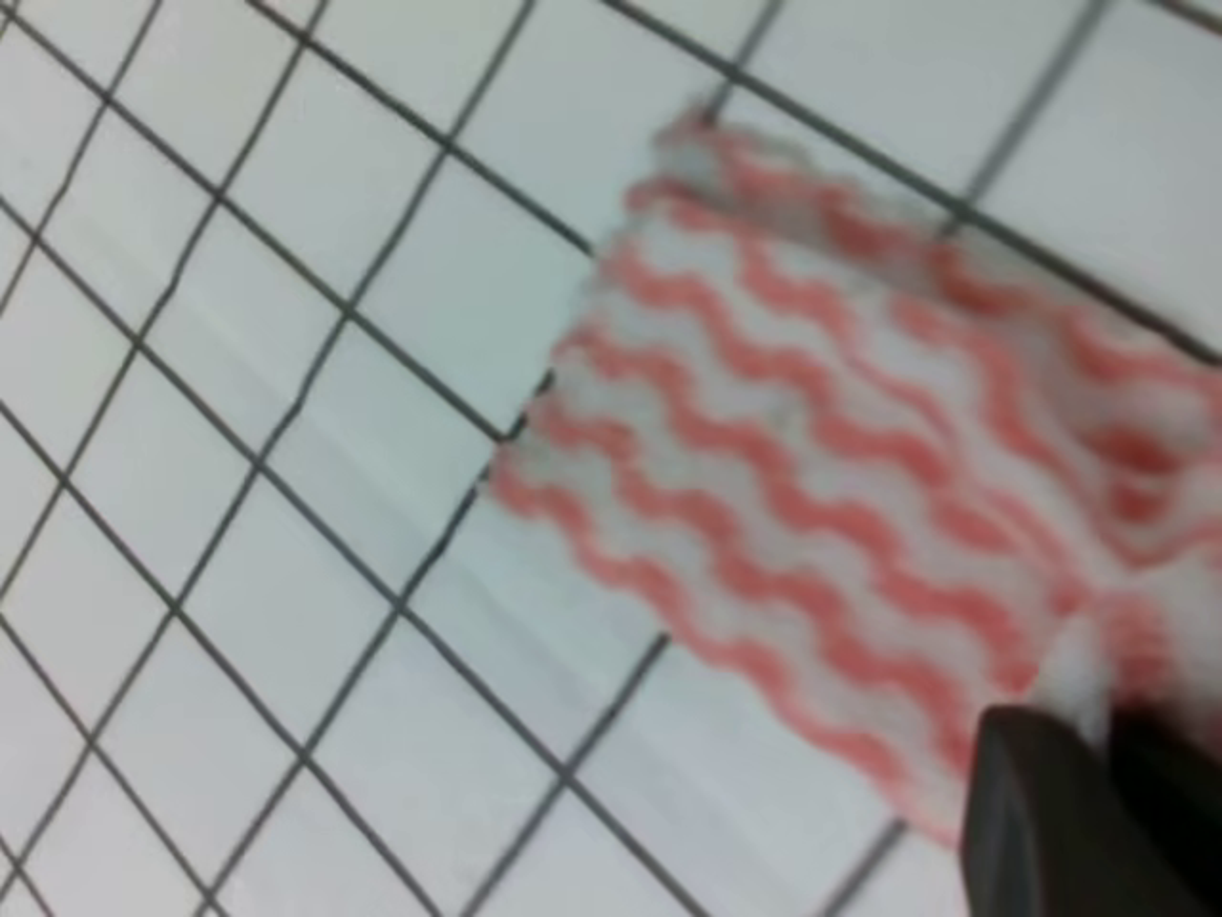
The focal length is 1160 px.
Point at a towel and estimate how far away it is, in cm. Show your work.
Position in the image: (905, 482)
Edge pixels: (793, 726), (1029, 270)
Span in pixels = √((1029 - 793)² + (726 - 270)²) = 513 px
True span ≈ 8.2 cm
Depth = focal length · true span / span in pixels = 1160 · 8.2 / 513 = 18.5 cm
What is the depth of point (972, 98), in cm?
18.9
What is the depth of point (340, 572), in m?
0.244
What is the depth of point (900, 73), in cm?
19.5
